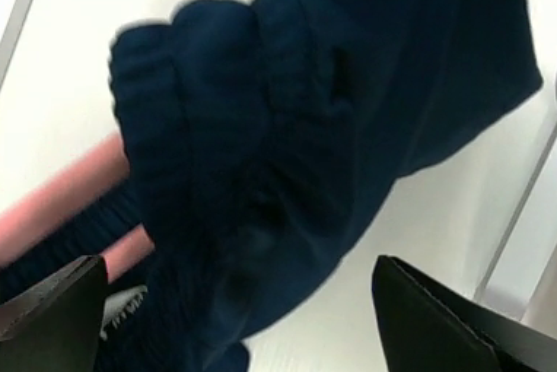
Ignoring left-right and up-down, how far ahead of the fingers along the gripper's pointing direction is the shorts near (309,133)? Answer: Close to 1.9 cm.
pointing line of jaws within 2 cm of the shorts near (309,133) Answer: nope
